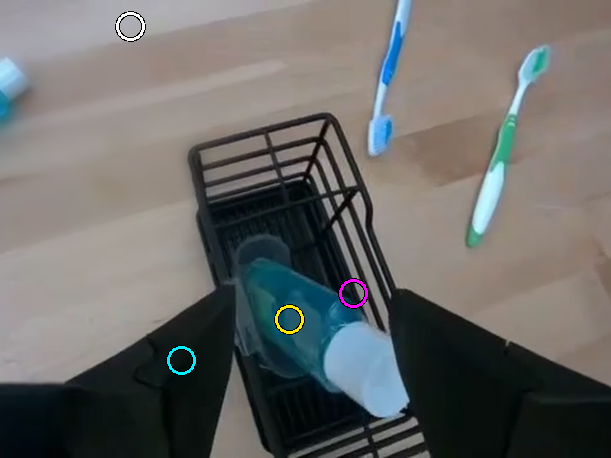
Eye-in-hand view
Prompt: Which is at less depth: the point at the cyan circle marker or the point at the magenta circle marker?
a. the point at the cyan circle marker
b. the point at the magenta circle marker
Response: a

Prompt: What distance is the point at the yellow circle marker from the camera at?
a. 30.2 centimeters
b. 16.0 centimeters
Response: b

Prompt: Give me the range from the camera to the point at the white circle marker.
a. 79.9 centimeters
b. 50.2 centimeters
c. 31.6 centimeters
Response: c

